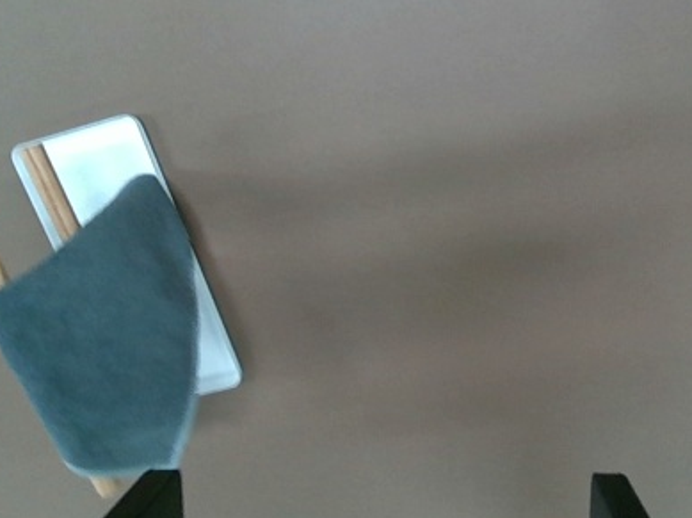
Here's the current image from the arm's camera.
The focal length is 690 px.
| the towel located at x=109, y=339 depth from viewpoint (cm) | 46 |
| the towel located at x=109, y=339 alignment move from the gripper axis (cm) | 21 to the left and 4 down |
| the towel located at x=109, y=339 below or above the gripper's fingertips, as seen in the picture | above |
